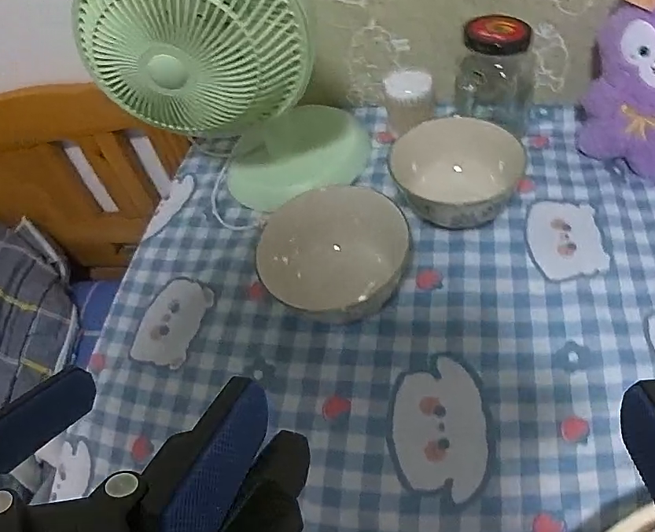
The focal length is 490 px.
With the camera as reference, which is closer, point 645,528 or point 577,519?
point 645,528

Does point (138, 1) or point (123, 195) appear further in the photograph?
point (123, 195)

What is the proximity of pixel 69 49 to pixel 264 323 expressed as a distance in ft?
1.704

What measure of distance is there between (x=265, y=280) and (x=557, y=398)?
24.5cm

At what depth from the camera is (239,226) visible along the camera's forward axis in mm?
519

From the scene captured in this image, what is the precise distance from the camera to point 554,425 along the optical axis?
32.2cm

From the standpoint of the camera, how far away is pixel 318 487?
0.339m

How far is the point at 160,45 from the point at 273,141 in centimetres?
22.0

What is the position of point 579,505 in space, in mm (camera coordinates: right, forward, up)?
(169, 281, -176)

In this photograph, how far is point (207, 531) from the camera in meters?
0.083

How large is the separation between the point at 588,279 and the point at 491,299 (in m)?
0.093

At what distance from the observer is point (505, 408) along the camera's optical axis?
1.121 feet

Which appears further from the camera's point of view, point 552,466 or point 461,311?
point 461,311

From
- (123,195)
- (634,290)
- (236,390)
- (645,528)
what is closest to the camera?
(236,390)

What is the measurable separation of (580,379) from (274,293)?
250mm

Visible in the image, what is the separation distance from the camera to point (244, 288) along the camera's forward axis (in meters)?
0.466

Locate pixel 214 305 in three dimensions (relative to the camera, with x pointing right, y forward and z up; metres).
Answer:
(-0.111, 0.463, -0.038)

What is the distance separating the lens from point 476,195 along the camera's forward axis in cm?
44.9

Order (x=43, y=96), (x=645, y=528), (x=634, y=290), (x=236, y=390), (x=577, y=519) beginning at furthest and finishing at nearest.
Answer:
(x=43, y=96) → (x=634, y=290) → (x=577, y=519) → (x=645, y=528) → (x=236, y=390)

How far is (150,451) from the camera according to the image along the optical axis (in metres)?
0.385

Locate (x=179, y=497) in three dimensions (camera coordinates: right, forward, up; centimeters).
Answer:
(-2.8, 7.7, -4.0)

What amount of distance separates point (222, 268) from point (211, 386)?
0.415 feet

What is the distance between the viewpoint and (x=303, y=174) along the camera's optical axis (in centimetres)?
51.7
